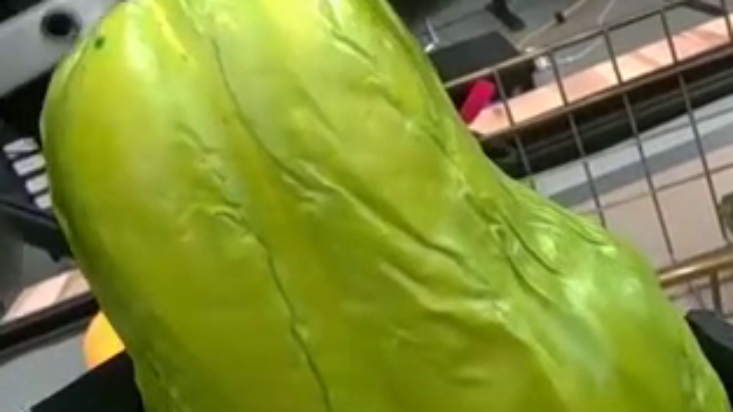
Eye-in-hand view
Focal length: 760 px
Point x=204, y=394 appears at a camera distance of 6.8 cm.
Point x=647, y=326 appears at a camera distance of 7.1 cm.
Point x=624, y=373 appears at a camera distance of 6.7 cm.
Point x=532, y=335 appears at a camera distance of 6.5 cm.
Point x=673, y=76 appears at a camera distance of 55.9 cm.
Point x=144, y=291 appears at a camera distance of 6.6 cm.
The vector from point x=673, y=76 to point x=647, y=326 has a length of 53.9 cm.
